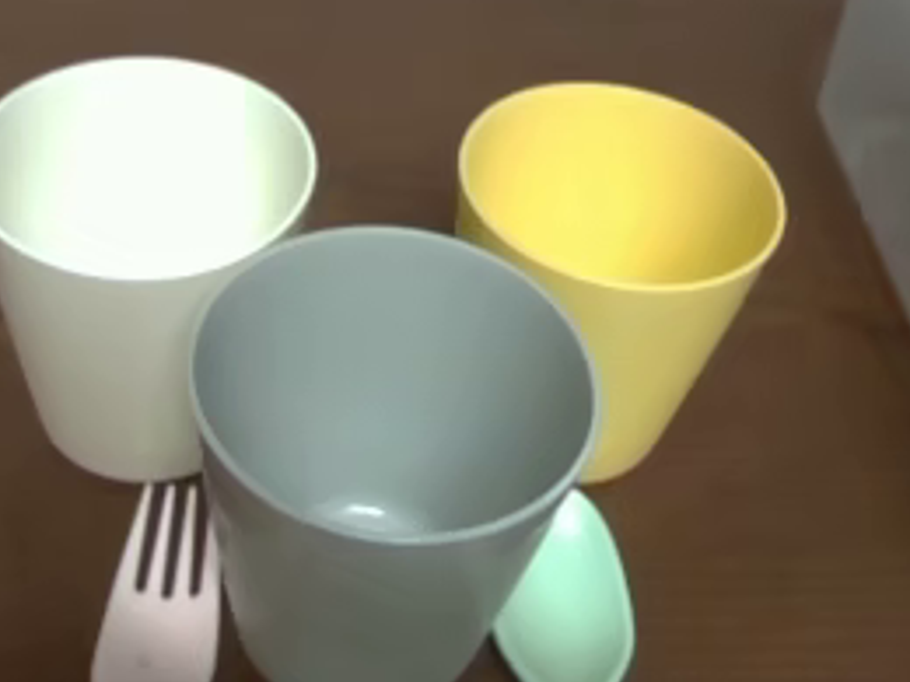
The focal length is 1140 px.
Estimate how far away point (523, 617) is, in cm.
25.8
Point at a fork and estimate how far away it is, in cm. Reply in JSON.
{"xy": [159, 617], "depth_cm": 25.2}
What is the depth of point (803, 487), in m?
0.306
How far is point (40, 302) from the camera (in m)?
0.232
